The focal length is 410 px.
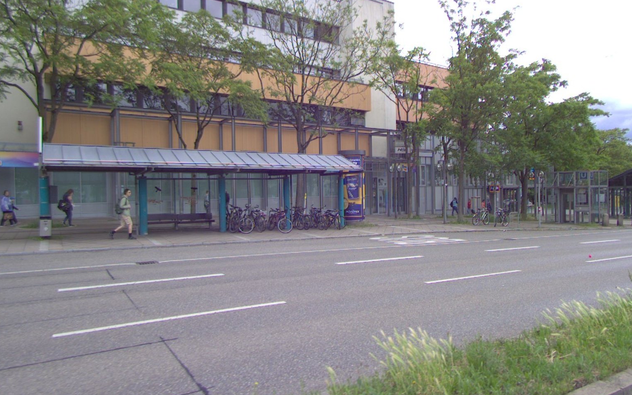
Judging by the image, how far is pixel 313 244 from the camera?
14269 millimetres

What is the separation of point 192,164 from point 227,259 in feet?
21.2

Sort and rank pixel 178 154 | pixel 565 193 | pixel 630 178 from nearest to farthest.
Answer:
pixel 178 154 < pixel 565 193 < pixel 630 178

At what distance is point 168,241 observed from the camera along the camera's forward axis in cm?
1412

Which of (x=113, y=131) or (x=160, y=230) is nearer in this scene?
(x=160, y=230)

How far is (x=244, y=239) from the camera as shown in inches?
609

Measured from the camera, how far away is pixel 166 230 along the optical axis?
16.9 metres

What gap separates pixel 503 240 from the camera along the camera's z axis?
1575cm

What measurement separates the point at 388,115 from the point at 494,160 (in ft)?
52.8

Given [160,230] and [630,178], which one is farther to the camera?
[630,178]

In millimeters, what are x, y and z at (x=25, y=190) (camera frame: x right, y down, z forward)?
(-15830, -353, 22045)

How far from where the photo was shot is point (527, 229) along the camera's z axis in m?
21.8

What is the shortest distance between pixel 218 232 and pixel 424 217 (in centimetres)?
1684

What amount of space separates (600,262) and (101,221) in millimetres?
19813

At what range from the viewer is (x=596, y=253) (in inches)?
457

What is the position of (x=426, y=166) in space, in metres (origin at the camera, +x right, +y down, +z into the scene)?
(10.70, -2.85, 39.36)

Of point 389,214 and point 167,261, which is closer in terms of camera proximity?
point 167,261

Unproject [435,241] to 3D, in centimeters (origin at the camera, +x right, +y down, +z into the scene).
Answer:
(464, 164, 1585)

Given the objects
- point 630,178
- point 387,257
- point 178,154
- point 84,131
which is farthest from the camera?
point 630,178

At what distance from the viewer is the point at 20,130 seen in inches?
933

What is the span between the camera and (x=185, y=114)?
26.6 meters

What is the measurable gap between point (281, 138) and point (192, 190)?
10.4 meters

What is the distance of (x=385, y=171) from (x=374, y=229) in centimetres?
1411
